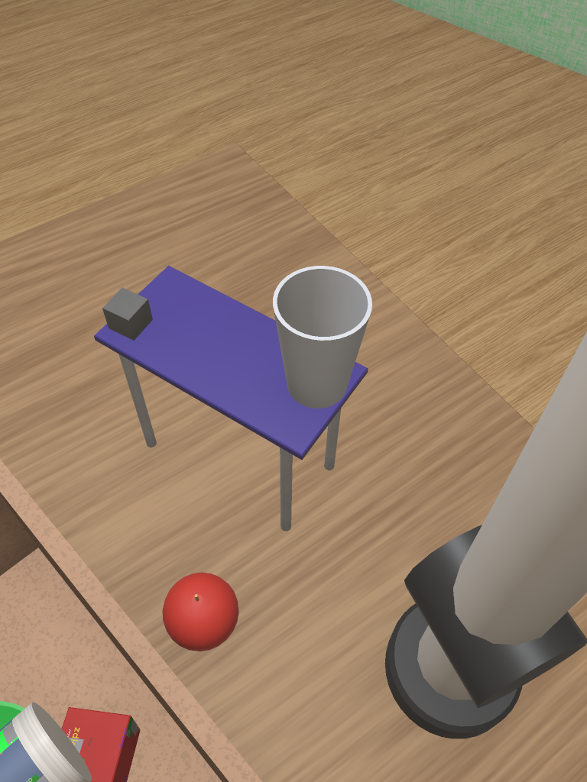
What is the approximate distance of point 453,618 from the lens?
1.503 feet

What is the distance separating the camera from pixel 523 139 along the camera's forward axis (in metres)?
2.374

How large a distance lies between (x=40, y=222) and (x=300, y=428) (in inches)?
71.78

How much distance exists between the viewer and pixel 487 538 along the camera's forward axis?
382 millimetres

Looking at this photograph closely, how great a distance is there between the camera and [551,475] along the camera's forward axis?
29.6 centimetres

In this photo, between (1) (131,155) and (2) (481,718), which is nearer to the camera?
(2) (481,718)

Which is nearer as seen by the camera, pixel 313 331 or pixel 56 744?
pixel 56 744

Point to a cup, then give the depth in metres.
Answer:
(320,315), 0.542 metres

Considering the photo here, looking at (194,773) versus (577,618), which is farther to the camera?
(577,618)

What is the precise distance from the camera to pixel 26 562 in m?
0.658

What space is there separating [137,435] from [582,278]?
1644mm

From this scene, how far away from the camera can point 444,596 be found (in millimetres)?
464

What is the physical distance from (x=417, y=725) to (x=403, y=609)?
0.316 ft

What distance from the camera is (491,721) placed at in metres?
0.556

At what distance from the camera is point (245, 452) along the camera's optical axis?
73.0 cm

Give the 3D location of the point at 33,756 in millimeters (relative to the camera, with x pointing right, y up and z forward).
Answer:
(-165, -231, 453)

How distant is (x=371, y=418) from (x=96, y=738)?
15.55 inches

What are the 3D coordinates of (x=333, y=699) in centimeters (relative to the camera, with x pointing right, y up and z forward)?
(3.3, -25.7, 59.6)
